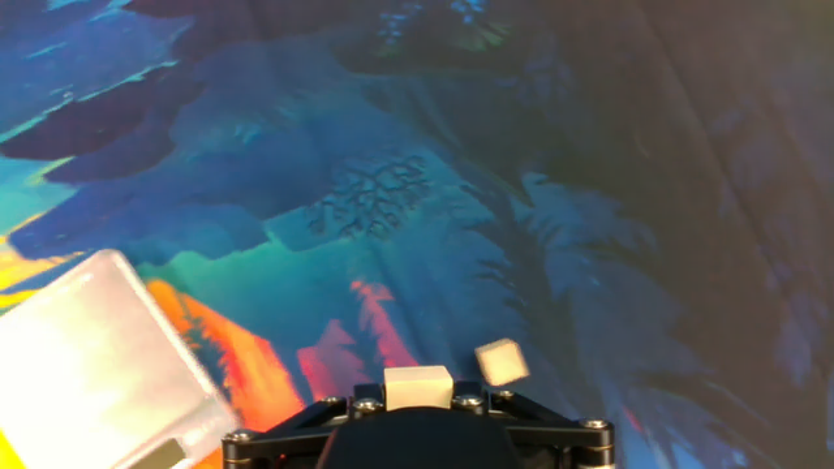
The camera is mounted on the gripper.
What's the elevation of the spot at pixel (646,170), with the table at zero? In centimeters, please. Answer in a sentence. It's 0.0 cm up.
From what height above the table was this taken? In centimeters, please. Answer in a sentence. It's 35.3 cm up.
